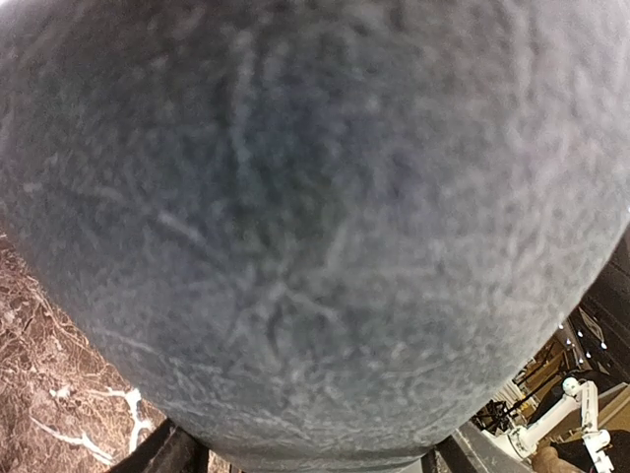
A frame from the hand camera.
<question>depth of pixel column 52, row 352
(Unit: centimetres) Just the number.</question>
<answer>22</answer>
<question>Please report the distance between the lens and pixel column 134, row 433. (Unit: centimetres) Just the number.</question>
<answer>23</answer>
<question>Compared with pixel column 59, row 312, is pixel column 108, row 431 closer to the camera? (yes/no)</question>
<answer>Yes.</answer>
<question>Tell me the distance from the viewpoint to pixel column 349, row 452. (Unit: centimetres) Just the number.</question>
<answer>7</answer>
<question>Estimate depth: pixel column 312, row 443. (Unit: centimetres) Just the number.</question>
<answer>7</answer>
